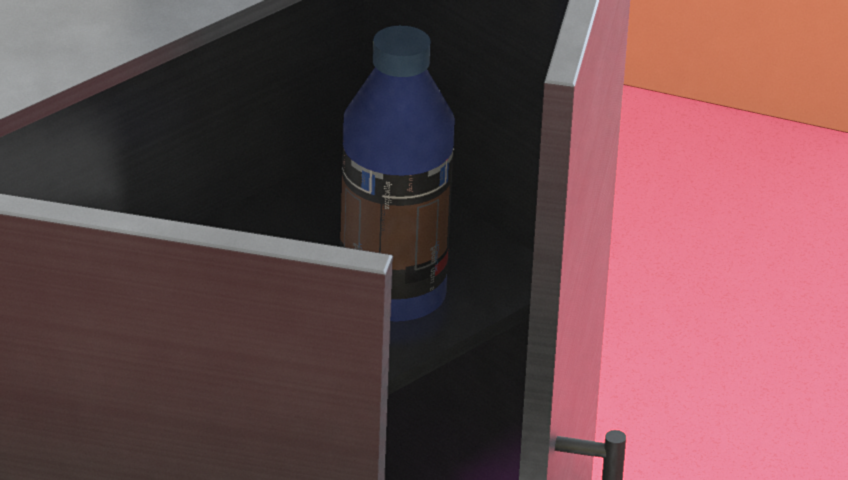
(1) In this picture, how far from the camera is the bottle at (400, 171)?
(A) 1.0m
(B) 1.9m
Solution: (B)
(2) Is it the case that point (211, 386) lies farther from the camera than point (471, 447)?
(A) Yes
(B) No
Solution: (B)
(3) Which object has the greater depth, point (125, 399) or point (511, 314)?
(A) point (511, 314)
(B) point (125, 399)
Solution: (A)
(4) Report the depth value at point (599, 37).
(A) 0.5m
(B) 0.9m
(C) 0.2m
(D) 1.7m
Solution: (D)
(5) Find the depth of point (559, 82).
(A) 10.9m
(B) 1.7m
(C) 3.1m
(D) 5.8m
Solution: (B)
